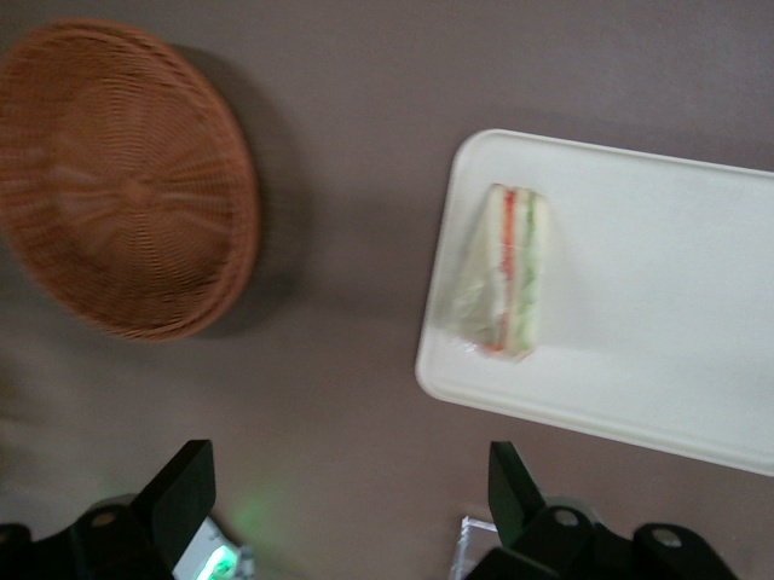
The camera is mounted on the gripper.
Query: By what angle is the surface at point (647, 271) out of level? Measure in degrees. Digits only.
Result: 0
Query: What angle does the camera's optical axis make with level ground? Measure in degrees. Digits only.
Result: 67
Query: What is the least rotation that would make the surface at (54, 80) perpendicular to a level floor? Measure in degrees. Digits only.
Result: 39
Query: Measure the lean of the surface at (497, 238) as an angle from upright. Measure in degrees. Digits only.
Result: 88
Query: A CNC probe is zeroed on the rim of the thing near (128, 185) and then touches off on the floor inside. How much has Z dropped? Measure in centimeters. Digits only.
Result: 4.6
